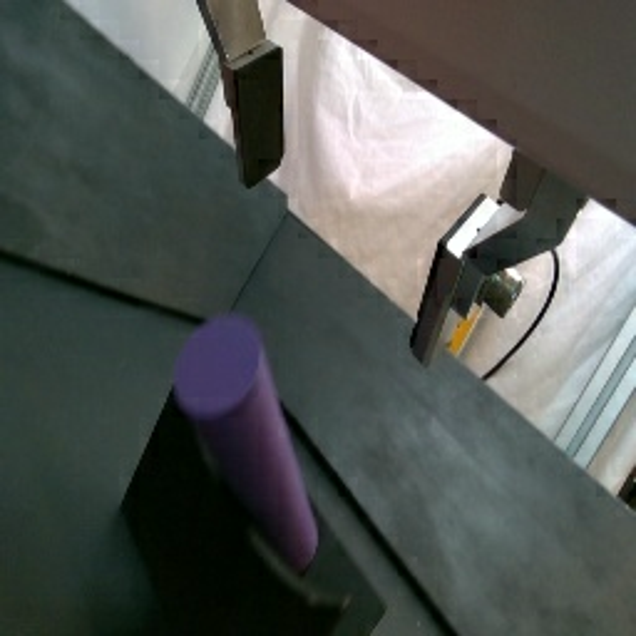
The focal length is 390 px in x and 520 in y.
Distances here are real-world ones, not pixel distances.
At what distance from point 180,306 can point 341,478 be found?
0.768 feet

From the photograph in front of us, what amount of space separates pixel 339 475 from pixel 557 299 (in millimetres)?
359

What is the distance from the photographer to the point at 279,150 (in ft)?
0.525

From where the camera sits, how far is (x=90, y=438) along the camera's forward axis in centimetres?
23.7

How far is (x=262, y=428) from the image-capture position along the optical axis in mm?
146

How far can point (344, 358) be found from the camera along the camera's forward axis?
18.80 inches

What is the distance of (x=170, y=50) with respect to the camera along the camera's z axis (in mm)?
940

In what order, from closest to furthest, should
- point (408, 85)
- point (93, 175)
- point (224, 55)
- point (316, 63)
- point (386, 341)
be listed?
point (224, 55), point (93, 175), point (386, 341), point (408, 85), point (316, 63)

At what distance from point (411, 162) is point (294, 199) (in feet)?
0.747

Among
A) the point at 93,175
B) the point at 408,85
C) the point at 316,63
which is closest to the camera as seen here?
the point at 93,175

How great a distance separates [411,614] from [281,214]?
0.471m

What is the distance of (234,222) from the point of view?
0.547m

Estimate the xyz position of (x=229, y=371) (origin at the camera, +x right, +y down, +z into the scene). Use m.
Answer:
(-0.028, 0.013, 0.136)

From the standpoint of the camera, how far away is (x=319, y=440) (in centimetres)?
41.6

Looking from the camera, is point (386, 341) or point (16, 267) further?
point (386, 341)

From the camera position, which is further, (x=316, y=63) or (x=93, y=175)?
(x=316, y=63)

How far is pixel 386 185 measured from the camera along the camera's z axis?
657 millimetres

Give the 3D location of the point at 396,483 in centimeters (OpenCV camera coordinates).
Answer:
(8.6, 12.2, 38.9)

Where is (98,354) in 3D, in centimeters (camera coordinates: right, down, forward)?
(-16.9, 2.0, 30.7)

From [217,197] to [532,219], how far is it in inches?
18.90

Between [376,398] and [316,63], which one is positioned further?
[316,63]

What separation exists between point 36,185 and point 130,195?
0.299ft

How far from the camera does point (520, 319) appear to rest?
54.7cm
